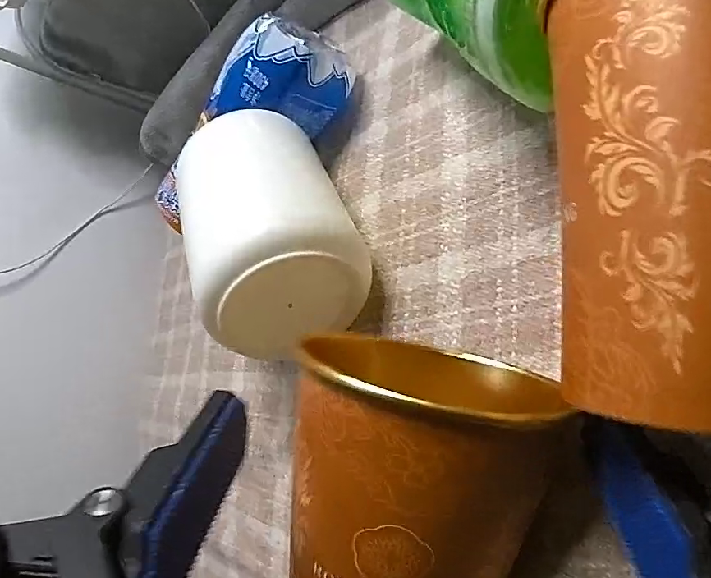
Give the depth of pixel (x=125, y=395) relative to the camera.
1. 46.9 cm 2. 89.5 cm
1.
Pixel (x=462, y=249) and pixel (x=564, y=386): which is further from the camera?
1. pixel (x=462, y=249) 2. pixel (x=564, y=386)
1.
I'd like the distance from the camera to pixel (x=667, y=88).
1. 3.2 cm 2. 6.0 cm 3. 11.4 cm
2.
How far is it from pixel (x=667, y=88) over to pixel (x=340, y=498)?
1. 5.0 cm 2. 2.7 cm 3. 9.5 cm
3.
What's the distance from my viewpoint to pixel (x=626, y=332)?
1. 4.7 cm 2. 9.6 cm 3. 13.8 cm 4. 6.7 cm
4.
what's the real distance pixel (x=564, y=386) to pixel (x=125, y=395)
1. 48.1 cm 2. 24.2 cm
1.
Find the real distance, not the image one, between pixel (x=462, y=249) and pixel (x=626, y=332).
1. 7.4 cm 2. 15.2 cm 3. 10.6 cm
3.
Depth estimate for pixel (x=491, y=500), please.
1. 9.2 cm 2. 14.0 cm
1.
